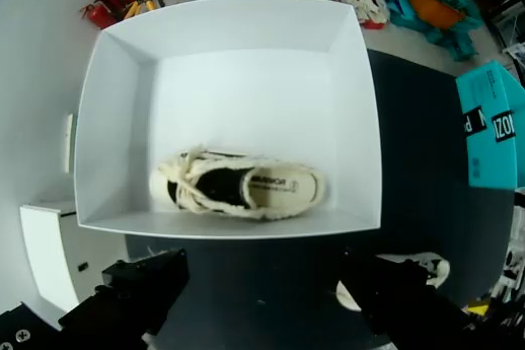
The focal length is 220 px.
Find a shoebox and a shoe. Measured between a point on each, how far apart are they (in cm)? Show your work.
Shoebox: at (263, 75), depth ≈ 34.1 cm
Shoe: at (200, 182), depth ≈ 28.2 cm
Gap in the image plane ≈ 20.1 cm
Depth gap = 34.1 − 28.2 = 5.9 cm
Distance = √(gap in the image plane² + depth gap²) = √(20.1² + 5.9²) = 20.9 cm
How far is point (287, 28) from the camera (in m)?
0.276
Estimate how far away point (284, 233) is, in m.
0.212
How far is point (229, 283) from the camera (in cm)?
34.5
